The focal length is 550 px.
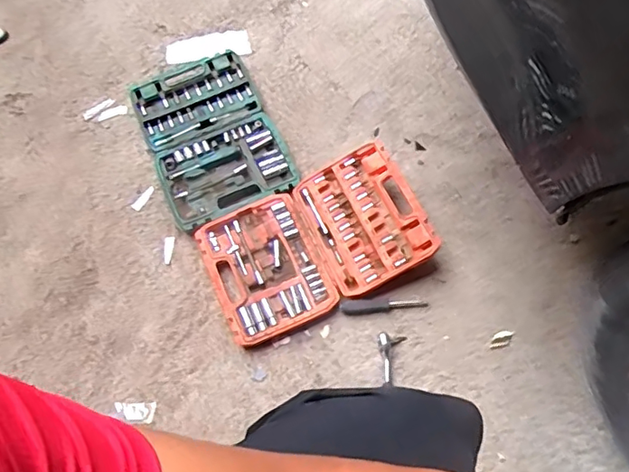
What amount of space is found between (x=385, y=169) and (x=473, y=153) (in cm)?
20.6

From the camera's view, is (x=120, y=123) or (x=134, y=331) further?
(x=120, y=123)

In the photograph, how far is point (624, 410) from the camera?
72.8 centimetres

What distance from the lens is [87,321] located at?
38.69 inches

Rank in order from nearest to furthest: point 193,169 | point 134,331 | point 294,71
point 134,331 → point 193,169 → point 294,71

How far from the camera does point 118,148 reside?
1131mm

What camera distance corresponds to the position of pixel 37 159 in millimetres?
1122

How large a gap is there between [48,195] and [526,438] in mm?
981

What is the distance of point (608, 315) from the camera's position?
2.149 feet

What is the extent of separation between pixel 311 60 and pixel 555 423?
0.857m

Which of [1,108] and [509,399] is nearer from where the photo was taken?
[509,399]

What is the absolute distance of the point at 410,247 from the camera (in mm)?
941

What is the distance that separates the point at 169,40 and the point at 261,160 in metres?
0.415

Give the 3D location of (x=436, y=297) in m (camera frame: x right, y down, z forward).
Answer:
(0.216, 0.109, 0.959)

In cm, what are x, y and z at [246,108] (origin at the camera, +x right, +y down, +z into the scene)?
(-14.0, -26.1, 112.5)

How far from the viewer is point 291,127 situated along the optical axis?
1.126 m

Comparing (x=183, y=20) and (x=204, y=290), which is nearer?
(x=204, y=290)

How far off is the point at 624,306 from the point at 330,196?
1.747ft

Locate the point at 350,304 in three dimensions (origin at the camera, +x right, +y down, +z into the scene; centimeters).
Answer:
(6.2, 11.8, 94.6)

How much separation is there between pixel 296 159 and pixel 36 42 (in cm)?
65.8

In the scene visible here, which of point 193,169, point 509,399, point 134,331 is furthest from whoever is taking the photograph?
point 193,169

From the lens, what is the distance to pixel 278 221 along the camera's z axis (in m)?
1.018

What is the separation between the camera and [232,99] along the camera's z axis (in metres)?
1.143
